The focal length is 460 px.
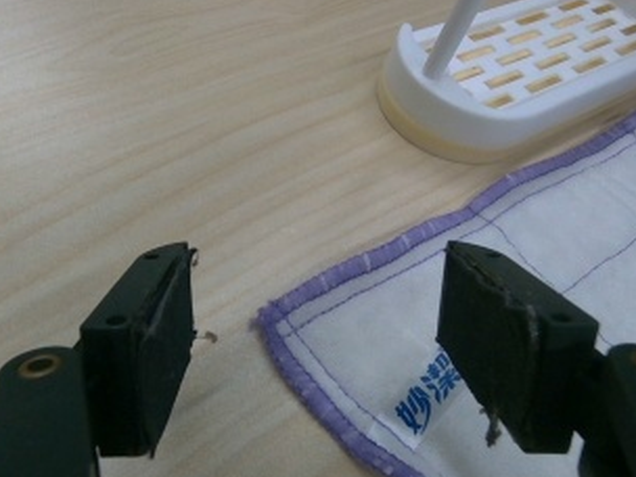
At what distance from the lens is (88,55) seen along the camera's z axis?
0.18 meters

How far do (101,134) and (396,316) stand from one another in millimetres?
123

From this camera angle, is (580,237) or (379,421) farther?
(580,237)

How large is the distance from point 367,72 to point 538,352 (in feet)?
0.53

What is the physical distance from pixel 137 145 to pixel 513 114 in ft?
0.45

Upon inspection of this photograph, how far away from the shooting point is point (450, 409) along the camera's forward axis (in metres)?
0.13

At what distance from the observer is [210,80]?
186 mm

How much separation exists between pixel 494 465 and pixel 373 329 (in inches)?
1.93

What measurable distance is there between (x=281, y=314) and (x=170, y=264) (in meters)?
0.06

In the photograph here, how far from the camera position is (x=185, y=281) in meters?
0.09

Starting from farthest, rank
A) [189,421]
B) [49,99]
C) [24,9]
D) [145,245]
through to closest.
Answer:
[24,9] > [49,99] > [145,245] > [189,421]

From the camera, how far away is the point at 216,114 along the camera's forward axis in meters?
0.18

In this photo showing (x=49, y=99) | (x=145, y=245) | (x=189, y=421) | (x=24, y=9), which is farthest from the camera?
(x=24, y=9)

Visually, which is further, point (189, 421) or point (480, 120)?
point (480, 120)

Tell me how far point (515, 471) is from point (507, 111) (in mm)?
118

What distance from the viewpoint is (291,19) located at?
215 millimetres

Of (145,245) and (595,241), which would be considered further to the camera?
(595,241)

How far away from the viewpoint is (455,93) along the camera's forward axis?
16.7 centimetres

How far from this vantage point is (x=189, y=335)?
0.10m

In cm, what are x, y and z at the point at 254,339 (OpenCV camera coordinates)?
(-1.9, 3.0, 13.4)

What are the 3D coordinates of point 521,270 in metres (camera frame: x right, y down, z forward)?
(0.038, 0.006, 0.087)

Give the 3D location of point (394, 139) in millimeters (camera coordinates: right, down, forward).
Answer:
(30, -40, 186)

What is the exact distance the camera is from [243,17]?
21.0 centimetres
